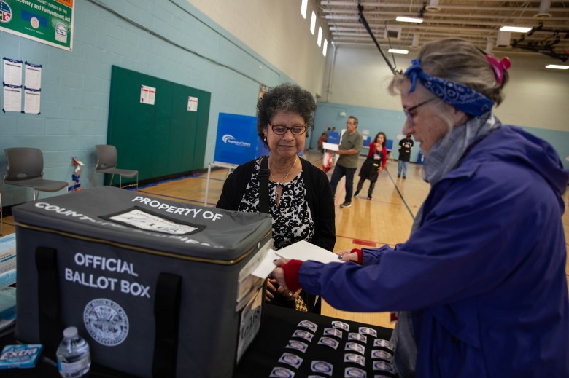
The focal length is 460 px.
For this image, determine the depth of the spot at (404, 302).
0.95m

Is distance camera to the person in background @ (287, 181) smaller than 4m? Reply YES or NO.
YES

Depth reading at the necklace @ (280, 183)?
1.77m

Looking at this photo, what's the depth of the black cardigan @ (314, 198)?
1.80m

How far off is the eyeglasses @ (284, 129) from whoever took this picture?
1.78m

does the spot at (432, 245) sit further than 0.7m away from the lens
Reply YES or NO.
YES

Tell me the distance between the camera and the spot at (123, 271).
0.95m

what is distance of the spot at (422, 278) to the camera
0.93m

